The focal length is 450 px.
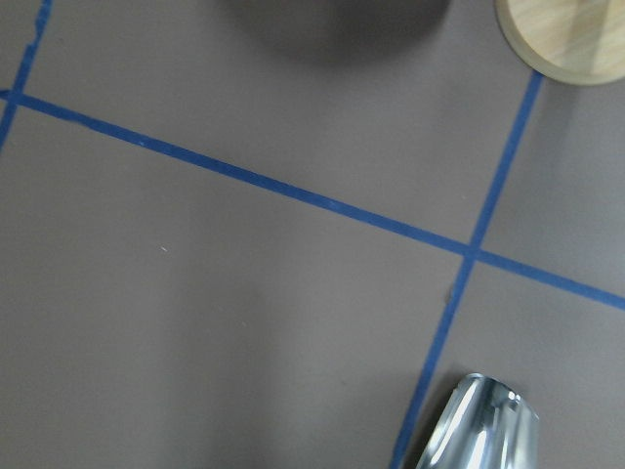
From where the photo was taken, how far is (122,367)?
1.232 feet

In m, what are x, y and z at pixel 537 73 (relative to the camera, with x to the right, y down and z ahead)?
(0.184, -0.131, 0.370)

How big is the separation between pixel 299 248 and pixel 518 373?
21.0 cm

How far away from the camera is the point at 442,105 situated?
0.37m

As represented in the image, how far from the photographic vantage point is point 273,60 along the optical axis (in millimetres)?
370

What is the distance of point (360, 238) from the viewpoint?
373mm

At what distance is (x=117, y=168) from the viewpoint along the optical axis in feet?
1.22

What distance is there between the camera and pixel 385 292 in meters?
0.37

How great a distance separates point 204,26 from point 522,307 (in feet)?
1.15

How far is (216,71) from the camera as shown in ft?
1.22

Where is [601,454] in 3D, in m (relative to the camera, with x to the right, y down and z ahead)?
(0.241, 0.186, 0.377)

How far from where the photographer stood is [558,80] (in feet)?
1.21

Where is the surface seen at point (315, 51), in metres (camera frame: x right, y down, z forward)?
(0.002, -0.149, 0.370)

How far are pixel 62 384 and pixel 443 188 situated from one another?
35.7 cm

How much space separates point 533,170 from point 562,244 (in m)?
0.07

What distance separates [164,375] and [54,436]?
0.351ft

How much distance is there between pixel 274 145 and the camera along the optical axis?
1.220 ft

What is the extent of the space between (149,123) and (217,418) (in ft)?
0.82
